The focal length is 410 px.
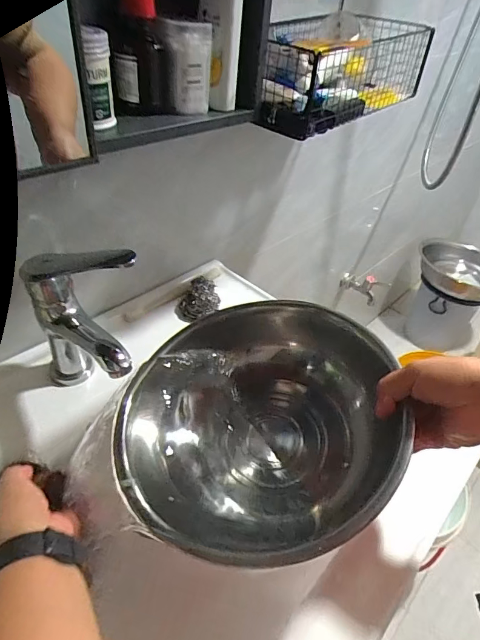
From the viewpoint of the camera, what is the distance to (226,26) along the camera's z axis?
0.41 metres

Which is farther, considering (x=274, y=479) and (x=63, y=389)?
(x=63, y=389)

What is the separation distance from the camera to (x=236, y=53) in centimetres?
42.8

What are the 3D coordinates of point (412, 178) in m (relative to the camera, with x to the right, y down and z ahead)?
(0.571, -0.469, 1.363)

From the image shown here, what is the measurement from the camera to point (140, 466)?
0.36 metres

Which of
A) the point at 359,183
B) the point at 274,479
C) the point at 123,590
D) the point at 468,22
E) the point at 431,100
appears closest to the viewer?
the point at 274,479

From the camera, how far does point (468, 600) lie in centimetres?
109.6

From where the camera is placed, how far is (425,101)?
1.04 meters

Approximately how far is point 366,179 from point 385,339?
73.6cm

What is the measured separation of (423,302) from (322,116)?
1.44m

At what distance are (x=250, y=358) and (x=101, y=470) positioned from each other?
0.20 m

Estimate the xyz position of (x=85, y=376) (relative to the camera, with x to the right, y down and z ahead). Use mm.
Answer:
(-189, 69, 501)

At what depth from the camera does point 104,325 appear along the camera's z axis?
22.14 inches

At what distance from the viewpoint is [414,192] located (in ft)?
4.78

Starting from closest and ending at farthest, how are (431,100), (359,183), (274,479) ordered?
(274,479) → (431,100) → (359,183)

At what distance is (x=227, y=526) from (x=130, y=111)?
1.305 ft

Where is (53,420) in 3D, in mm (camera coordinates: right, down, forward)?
(-210, 113, 462)

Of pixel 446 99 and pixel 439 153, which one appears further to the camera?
pixel 439 153

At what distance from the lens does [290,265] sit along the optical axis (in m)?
0.97

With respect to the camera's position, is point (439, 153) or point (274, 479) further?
point (439, 153)

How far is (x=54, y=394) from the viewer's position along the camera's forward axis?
48.0cm

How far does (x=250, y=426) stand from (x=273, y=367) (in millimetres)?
71

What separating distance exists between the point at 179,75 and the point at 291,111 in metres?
0.13
